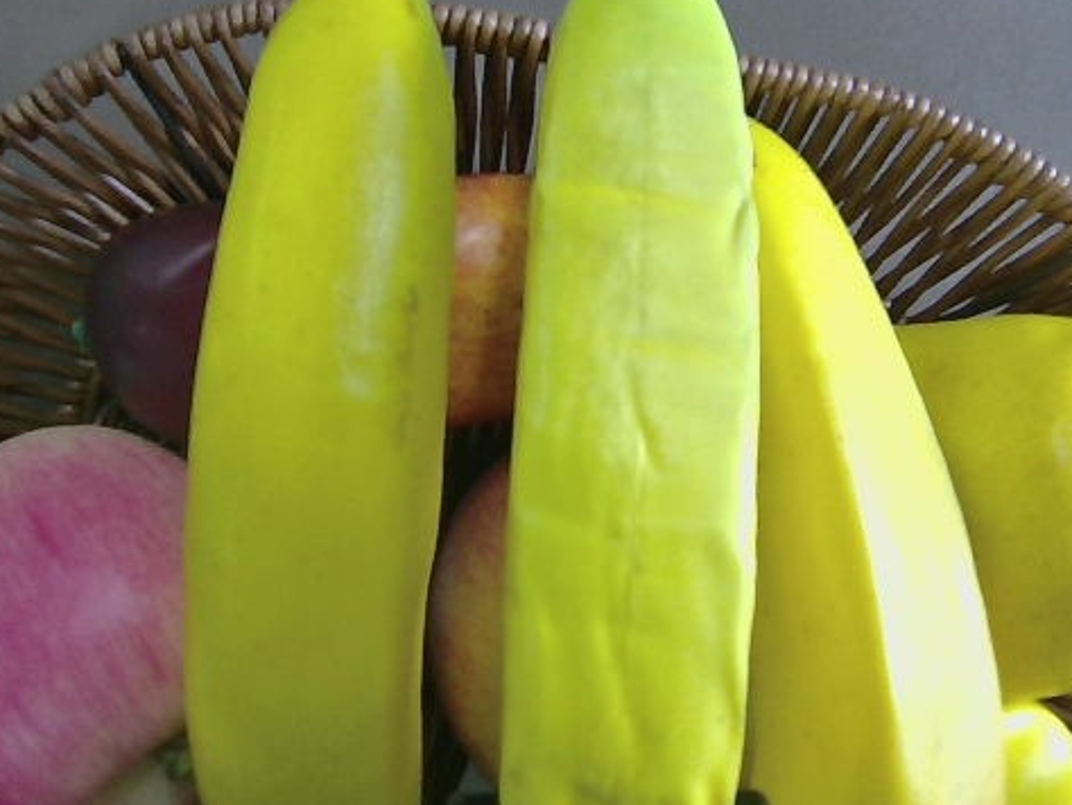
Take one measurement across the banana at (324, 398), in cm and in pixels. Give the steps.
True size ≈ 3.8 cm
Edge pixels: (196, 391), (445, 406)
Size in pixels = √((445 − 196)² + (406 − 391)²) = 249 px
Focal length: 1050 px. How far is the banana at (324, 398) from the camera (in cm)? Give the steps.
Depth = focal length × true size / size in pixels = 1050 × 3.8 / 249 = 16.0 cm
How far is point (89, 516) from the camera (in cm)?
19.0
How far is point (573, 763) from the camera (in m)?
0.119
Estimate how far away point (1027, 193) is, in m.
0.220
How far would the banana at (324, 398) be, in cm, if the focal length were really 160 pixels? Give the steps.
Depth = focal length × true size / size in pixels = 160 × 3.8 / 249 = 2.4 cm
